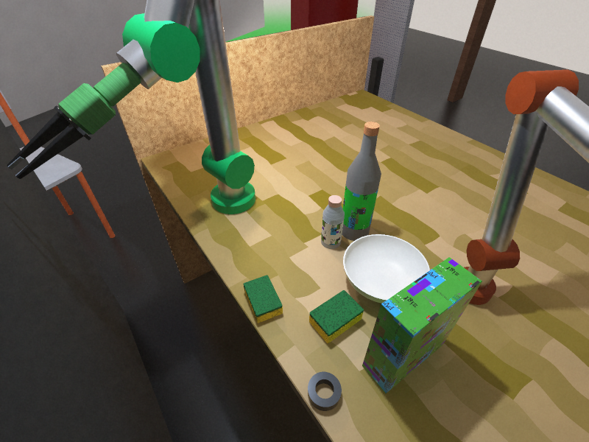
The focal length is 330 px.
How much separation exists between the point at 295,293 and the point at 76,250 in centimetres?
76.8

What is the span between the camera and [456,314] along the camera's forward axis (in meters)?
0.540

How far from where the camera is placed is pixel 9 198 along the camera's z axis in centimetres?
62.7

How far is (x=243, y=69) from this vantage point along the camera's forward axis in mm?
1180

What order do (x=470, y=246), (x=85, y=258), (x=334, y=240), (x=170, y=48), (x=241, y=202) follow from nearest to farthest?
(x=170, y=48)
(x=470, y=246)
(x=334, y=240)
(x=241, y=202)
(x=85, y=258)

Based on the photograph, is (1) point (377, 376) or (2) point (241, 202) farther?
(2) point (241, 202)

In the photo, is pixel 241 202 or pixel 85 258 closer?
pixel 241 202

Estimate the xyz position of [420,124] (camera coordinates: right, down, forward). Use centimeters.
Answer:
(50.0, -38.6, 132.3)

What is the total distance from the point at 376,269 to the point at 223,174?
44.0 centimetres

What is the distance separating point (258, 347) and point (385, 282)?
2.677 ft

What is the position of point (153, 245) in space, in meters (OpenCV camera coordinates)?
(-0.766, 0.134, 1.802)

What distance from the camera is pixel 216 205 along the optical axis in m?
0.921

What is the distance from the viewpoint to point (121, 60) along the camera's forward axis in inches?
23.23

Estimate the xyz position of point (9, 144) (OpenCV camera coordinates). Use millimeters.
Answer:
(-726, -195, 847)

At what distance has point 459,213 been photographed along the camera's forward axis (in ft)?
3.051

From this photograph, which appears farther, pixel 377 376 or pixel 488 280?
pixel 488 280

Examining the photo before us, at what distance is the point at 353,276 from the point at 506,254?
301 millimetres

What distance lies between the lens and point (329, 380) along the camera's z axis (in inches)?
22.83

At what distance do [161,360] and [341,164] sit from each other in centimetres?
104.7

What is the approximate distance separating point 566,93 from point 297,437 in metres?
1.202

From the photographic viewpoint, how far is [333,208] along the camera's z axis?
75.8 centimetres

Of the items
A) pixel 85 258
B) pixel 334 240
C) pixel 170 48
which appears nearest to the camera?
pixel 170 48

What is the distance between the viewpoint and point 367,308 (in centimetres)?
70.7
